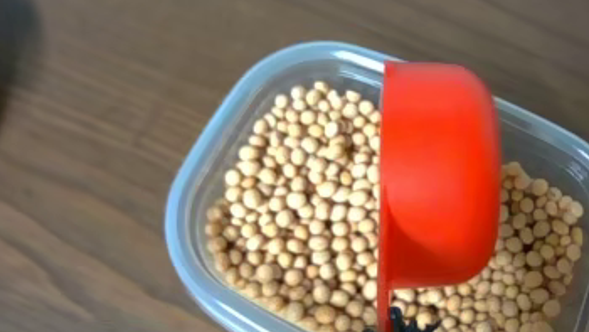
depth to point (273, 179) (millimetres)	217
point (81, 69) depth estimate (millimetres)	321
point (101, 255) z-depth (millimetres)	276
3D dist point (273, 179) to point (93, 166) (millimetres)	122
